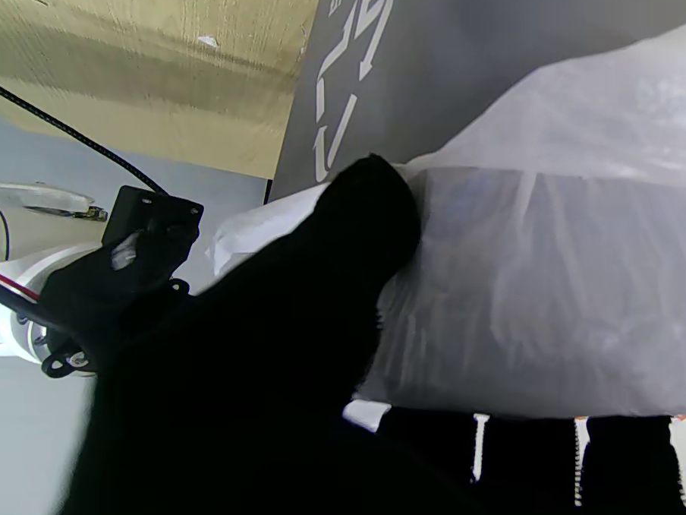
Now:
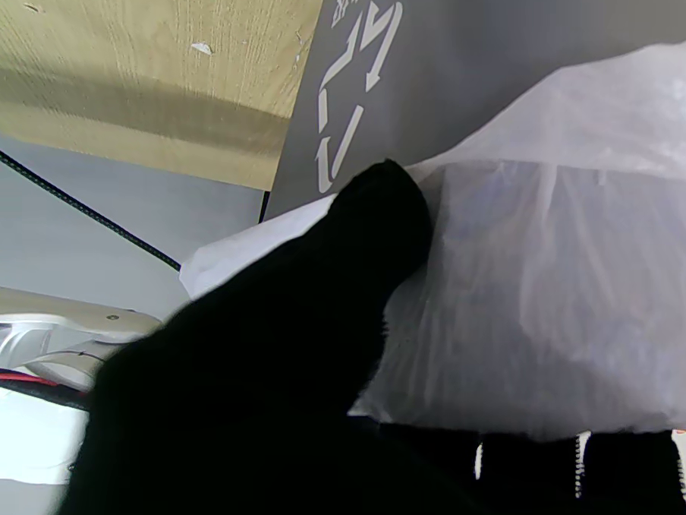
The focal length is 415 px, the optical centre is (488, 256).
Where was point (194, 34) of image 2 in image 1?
[201, 28]
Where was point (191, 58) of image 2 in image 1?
[197, 51]
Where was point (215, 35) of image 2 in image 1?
[222, 28]
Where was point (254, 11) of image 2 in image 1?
[260, 5]
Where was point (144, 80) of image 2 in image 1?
[151, 71]
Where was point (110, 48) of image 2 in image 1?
[118, 41]
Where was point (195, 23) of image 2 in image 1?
[201, 16]
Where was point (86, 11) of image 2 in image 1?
[94, 5]
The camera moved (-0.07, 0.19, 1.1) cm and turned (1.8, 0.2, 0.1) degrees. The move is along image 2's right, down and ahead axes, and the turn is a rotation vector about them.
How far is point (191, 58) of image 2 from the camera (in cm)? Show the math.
In image 1: (197, 51)
Lens distortion: small
With the camera's turn undone = (197, 51) rotated by (-1.8, -0.2, -0.1) degrees = (199, 67)
Shift in y = 67 − 58 = 9 px, too small to triangulate
Depth ≈ 36.6 cm
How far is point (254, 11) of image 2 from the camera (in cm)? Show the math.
In image 1: (260, 5)
Lens distortion: small
With the camera's turn undone = (260, 5) rotated by (-1.8, -0.2, -0.1) degrees = (262, 22)
Shift in y = 22 − 11 = 11 px
Pixels from centre = 22 − 256 = -234 px
Depth = (focal length × move down − pixels from centre × move ahead) / shift = (415 × 0.19 − (-234) × 1.1) / 11 = (78.85 − (-257.4)) / 11 = 336.25 / 11 = 30.6 cm
